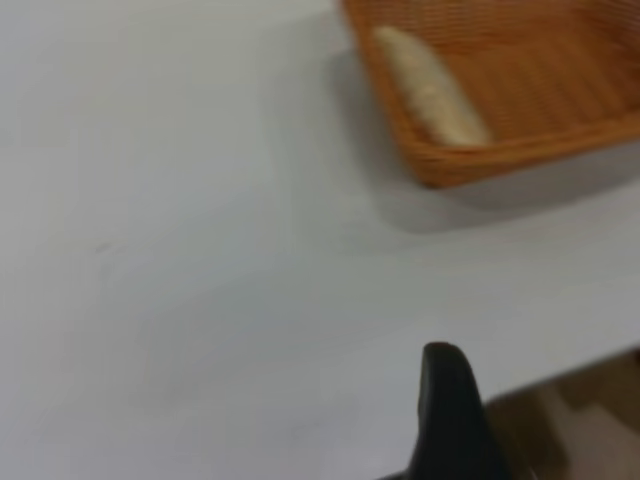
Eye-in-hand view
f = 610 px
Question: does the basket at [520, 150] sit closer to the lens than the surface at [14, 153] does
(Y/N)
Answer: Y

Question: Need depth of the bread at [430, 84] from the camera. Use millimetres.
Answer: Approx. 457 mm

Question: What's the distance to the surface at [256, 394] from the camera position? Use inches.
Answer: Approx. 16.6 in

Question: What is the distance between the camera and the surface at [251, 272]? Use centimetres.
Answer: Approx. 46.6 cm

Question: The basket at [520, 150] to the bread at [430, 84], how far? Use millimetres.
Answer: Approx. 90 mm

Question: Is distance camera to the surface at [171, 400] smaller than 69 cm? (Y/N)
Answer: Y

